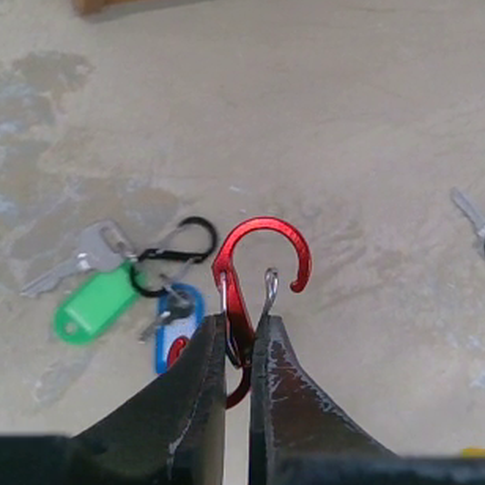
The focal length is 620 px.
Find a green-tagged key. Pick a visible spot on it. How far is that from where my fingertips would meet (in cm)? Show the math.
Where the fingertips would meet: pixel (244, 330), depth ≈ 14.8 cm
Green-tagged key: pixel (93, 307), depth ≈ 28.4 cm
Ahead = object depth − fingertip depth = 28.4 − 14.8 = 13.6 cm
Right of the fingertips ≈ -7.8 cm
Down from the fingertips ≈ 1.2 cm
Straight-line distance = √(ahead² + right² + down²) = √(13.6² + (-7.8)² + 1.2²) = 15.7 cm
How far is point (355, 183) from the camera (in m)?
0.35
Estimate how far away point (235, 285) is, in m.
0.15
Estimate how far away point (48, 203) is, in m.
0.29
